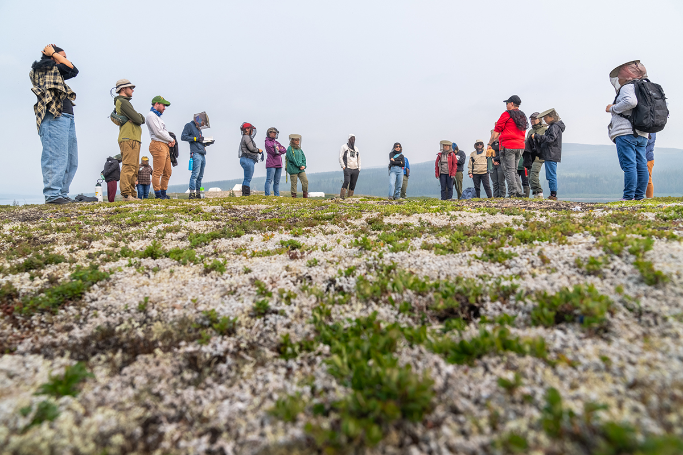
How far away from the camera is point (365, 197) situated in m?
24.4

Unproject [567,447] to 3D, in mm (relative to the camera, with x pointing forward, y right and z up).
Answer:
(2133, 1591, -1555)

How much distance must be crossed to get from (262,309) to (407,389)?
2514 mm

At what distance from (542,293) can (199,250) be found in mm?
6832

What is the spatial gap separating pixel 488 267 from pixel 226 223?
8.14 meters

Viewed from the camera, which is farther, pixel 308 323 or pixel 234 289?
pixel 234 289

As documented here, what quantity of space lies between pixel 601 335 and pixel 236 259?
6006 millimetres

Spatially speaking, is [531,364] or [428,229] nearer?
[531,364]

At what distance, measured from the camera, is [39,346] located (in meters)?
3.80

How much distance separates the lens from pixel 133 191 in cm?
1652

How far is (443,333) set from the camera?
368 cm

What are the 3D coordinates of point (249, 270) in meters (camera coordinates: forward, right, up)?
(5.81, -1.78, -0.83)

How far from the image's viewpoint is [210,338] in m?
3.95

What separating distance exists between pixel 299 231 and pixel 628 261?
269 inches

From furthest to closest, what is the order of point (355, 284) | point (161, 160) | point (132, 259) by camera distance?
point (161, 160)
point (132, 259)
point (355, 284)

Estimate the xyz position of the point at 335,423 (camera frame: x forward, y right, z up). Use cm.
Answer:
(264, -5, -171)

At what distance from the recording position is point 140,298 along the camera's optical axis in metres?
4.92

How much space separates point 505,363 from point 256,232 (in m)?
7.19

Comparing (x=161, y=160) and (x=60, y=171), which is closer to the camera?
(x=60, y=171)

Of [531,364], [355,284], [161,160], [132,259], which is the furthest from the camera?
[161,160]

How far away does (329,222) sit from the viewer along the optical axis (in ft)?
33.0

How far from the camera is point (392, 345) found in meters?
3.44

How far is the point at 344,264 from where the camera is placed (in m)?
5.95
